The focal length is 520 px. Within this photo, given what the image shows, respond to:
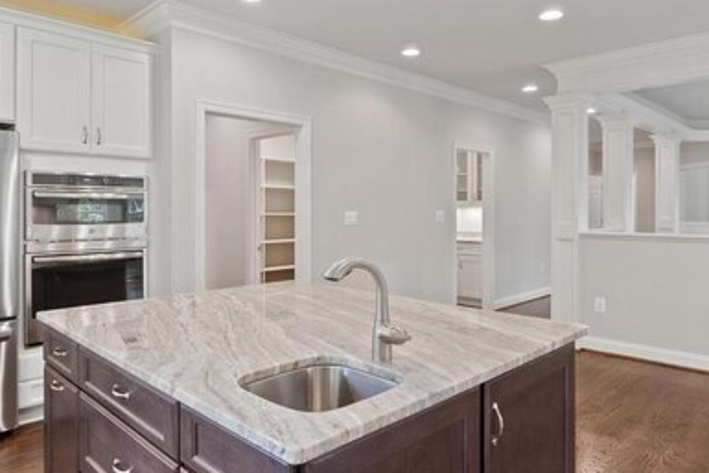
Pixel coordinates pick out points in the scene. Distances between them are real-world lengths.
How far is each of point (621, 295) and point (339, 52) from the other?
3235mm

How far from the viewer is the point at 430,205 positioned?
5411 mm

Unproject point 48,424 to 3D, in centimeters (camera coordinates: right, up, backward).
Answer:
(-120, -73, -213)

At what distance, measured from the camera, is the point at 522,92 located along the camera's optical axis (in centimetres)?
578

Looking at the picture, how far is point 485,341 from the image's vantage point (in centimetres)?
164

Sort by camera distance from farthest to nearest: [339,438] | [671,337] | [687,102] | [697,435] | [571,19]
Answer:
[687,102]
[671,337]
[571,19]
[697,435]
[339,438]

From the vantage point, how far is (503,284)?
6.63 meters

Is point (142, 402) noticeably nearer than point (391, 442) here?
No

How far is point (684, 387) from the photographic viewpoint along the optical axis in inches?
147

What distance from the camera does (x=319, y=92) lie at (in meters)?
4.31

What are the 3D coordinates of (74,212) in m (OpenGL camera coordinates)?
(-1.71, 0.16, -3.24)

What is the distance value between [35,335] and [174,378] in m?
2.39

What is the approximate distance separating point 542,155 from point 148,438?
6813mm

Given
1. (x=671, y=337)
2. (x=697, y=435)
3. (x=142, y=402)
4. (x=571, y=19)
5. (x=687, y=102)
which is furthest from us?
(x=687, y=102)

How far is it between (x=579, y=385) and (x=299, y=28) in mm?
3335

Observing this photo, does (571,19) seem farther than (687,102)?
No

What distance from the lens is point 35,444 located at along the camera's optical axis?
118 inches

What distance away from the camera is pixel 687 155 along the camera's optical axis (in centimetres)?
777

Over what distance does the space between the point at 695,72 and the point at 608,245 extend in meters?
1.56

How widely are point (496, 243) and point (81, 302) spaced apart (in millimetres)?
4687

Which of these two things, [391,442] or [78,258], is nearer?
[391,442]

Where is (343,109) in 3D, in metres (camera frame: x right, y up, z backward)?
(-0.09, 1.13, -4.51)

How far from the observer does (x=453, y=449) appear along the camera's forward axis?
4.36 ft
